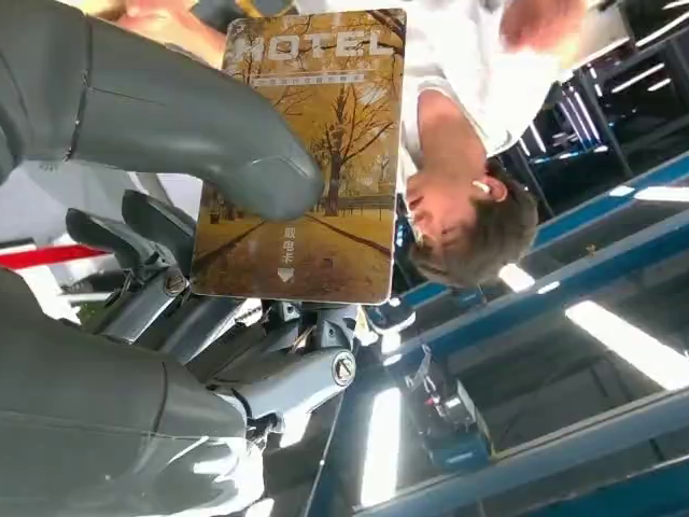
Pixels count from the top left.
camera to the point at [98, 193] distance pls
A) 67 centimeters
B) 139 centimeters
B
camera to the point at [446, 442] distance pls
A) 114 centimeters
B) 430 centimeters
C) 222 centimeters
C
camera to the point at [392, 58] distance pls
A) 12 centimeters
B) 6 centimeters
A
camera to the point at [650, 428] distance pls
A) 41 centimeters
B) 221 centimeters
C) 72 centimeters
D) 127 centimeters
B
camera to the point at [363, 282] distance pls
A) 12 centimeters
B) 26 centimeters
A
